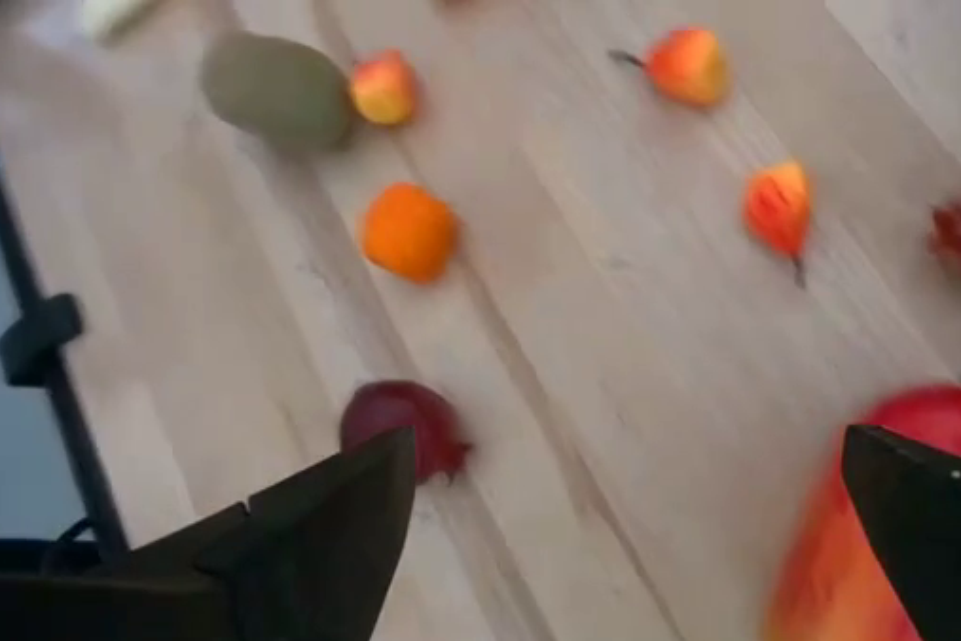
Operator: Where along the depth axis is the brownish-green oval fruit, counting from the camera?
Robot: approx. 27.7 centimeters
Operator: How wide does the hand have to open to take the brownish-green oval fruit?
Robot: approx. 4.7 centimeters
